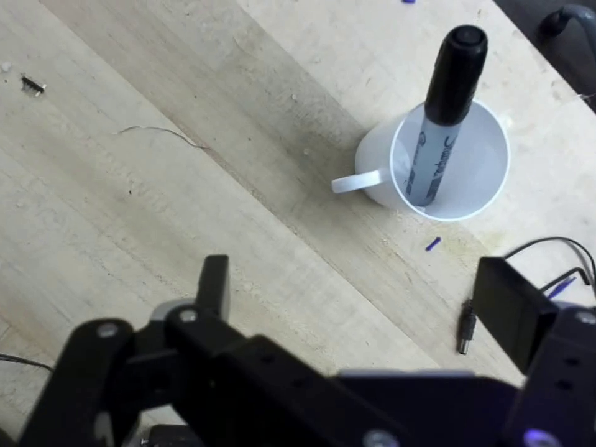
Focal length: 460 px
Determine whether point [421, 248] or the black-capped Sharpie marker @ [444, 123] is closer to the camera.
The black-capped Sharpie marker @ [444, 123]

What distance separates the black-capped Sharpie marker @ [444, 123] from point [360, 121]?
About 3.9 in

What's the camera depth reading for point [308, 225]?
About 13.5 in

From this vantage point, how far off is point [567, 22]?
About 52.2 in

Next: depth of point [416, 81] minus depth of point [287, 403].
About 10.5 in

